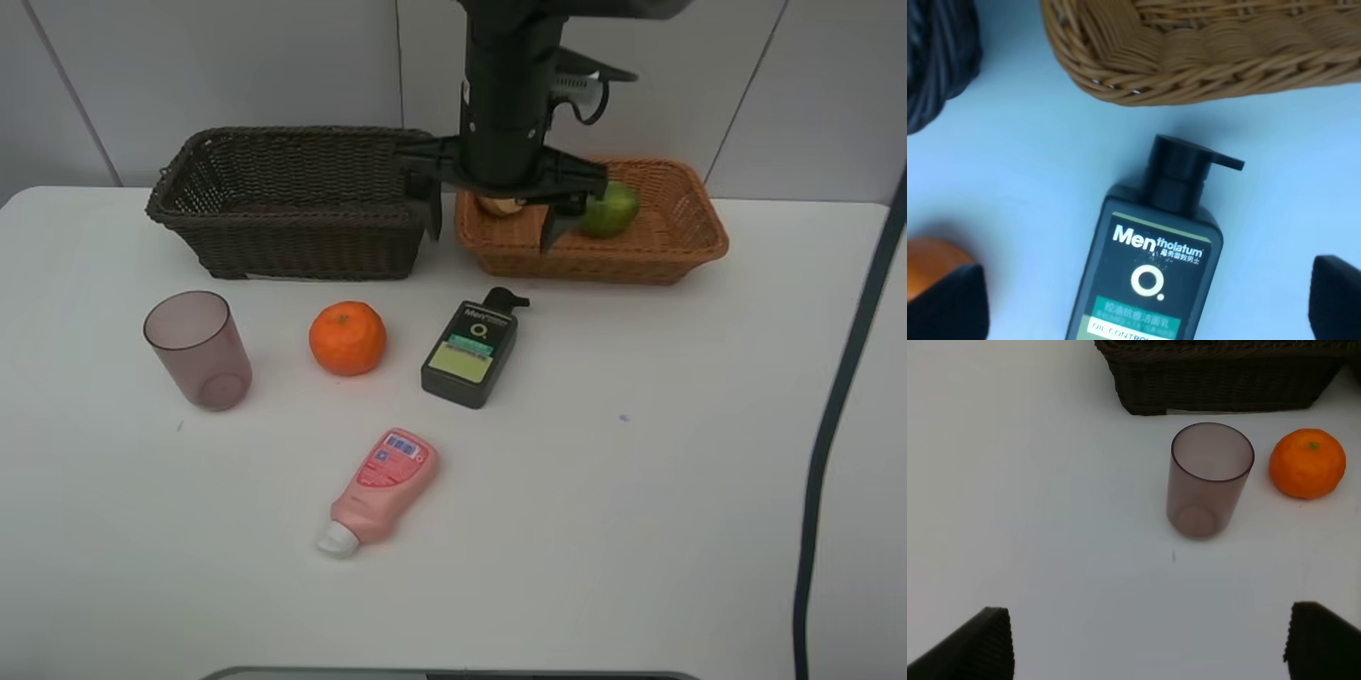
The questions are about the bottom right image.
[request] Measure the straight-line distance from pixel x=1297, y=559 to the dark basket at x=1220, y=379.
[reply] Approx. 20.7cm
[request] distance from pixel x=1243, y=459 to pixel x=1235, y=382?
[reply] Approx. 14.9cm
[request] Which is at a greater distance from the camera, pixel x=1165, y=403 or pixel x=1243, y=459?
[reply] Pixel x=1165, y=403
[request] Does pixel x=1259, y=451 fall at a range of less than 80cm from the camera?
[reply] Yes
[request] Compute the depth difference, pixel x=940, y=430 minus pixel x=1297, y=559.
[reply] Approx. 9.5cm
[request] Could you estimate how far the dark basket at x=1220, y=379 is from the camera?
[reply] Approx. 48.0cm
